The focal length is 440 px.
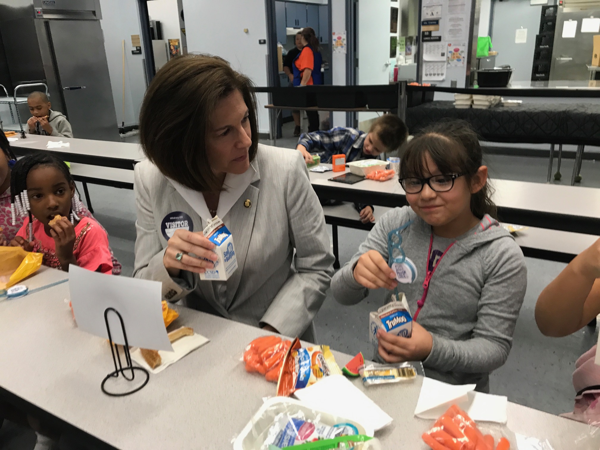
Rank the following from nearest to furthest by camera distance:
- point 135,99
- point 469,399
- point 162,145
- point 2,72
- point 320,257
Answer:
1. point 469,399
2. point 162,145
3. point 320,257
4. point 2,72
5. point 135,99

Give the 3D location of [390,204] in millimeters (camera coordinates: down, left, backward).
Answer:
(-102, -442, -2145)

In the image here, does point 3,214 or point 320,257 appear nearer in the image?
point 320,257

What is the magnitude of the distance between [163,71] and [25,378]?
0.75 metres

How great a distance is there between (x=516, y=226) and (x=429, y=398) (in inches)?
69.6

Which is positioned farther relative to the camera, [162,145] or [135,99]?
[135,99]

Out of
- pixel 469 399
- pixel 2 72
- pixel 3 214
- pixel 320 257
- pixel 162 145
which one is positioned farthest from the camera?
pixel 2 72

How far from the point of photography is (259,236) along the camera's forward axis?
1.22 m

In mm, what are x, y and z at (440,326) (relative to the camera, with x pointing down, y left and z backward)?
(266, -368, -1150)

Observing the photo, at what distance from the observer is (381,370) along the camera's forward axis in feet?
2.81

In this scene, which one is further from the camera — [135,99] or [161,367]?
[135,99]

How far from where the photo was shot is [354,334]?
230 centimetres

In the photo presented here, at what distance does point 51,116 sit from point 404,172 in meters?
4.86

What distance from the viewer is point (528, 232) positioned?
2.21 m

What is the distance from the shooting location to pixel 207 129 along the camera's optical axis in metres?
1.08

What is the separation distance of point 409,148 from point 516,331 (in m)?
1.54

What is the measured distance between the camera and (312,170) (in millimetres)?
2795

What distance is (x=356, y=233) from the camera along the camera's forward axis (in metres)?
3.69

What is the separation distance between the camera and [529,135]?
14.6ft

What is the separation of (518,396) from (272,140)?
577 centimetres

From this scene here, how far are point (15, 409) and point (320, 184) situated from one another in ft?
5.59

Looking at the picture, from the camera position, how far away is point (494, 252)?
1078 mm

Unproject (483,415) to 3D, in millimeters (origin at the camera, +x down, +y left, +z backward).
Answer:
(328, -315, -756)
